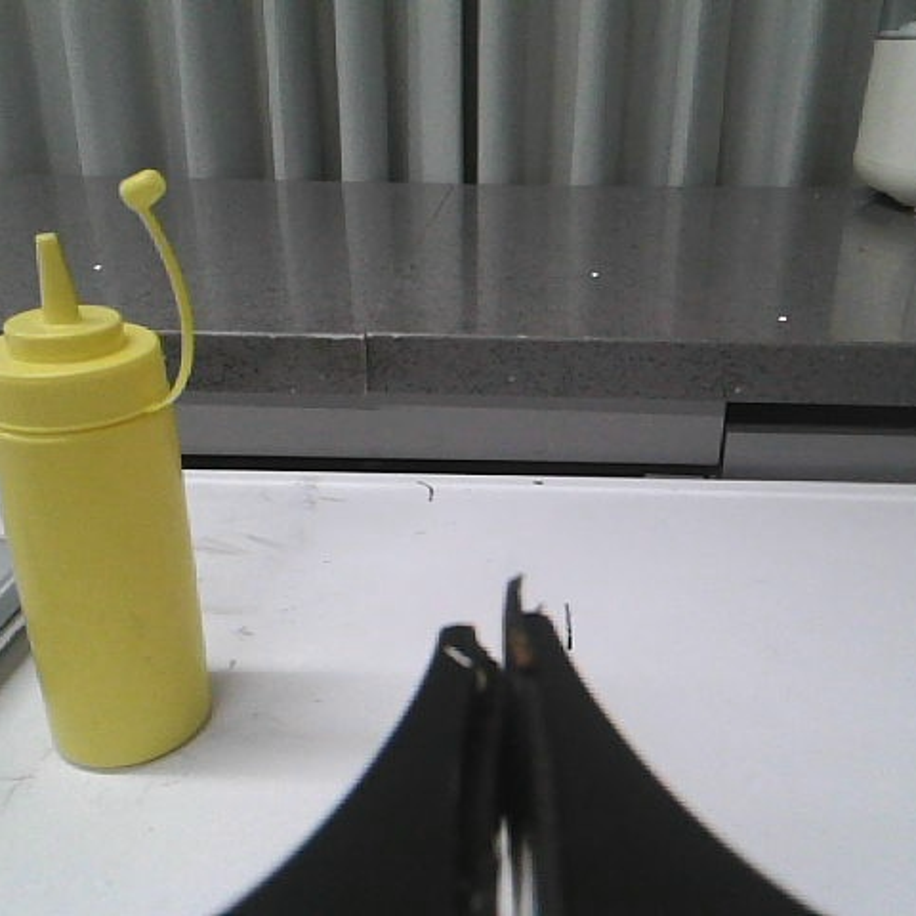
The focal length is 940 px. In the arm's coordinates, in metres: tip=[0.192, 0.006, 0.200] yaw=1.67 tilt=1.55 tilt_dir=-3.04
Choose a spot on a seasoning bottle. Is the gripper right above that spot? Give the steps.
Seasoning bottle: pixel (96, 537)
Going straight down, the gripper lands: below the picture
Error right in the picture ≈ -0.139 m
Error up in the picture ≈ 0.193 m
Picture right, in the arm's axes = (cos(yaw), sin(yaw)) = (cos(1.67), sin(1.67)) = (-0.099, 0.995)
Picture up, in the arm's axes = (-sin(yaw), cos(yaw)) = (-0.995, -0.099)
Move = error right * picture right + error up * picture up = -0.139 * (-0.099, 0.995) + 0.193 * (-0.995, -0.099) = (-0.178, -0.157) m
Goal = tip + move = (0.192, 0.006) + (-0.178, -0.157) = (0.014, -0.151) m
Distance to move = sqrt((-0.178)^2 + (-0.157)^2) = 0.237 m
Lined up (within 0.02 m)? 0.237 >= 0.02, so no
